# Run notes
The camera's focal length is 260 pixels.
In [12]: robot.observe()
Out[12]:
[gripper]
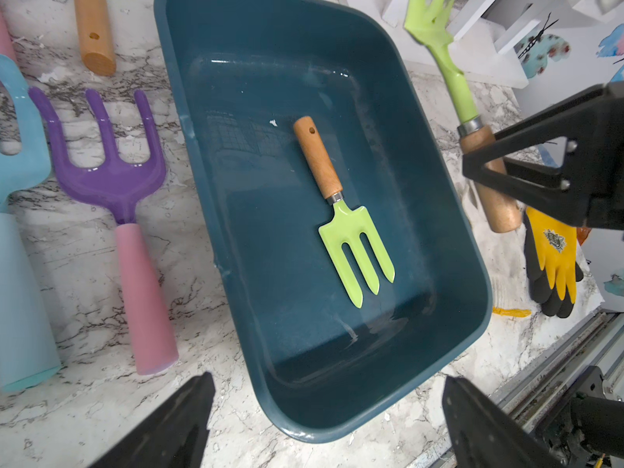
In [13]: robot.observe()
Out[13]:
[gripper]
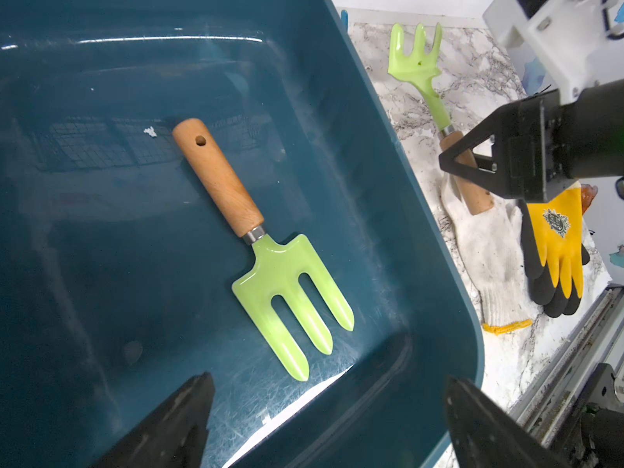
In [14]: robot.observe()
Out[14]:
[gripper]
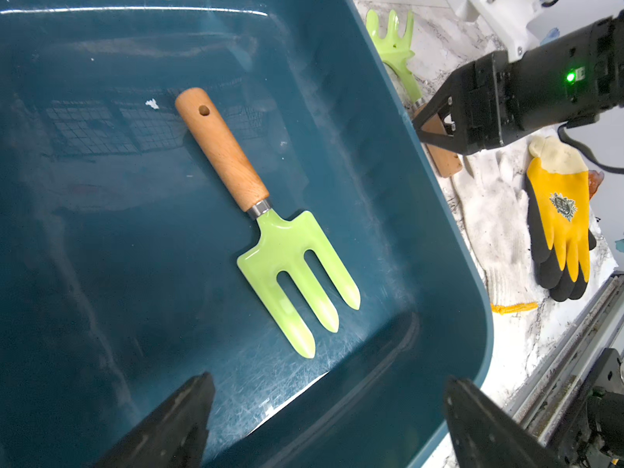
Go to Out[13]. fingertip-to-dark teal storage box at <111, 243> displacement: Left 5.5 inches, then up 0.4 inches, then forward 3.5 inches.
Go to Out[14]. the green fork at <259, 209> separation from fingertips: 5.2 inches.
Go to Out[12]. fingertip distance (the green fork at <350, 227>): 8.2 inches.
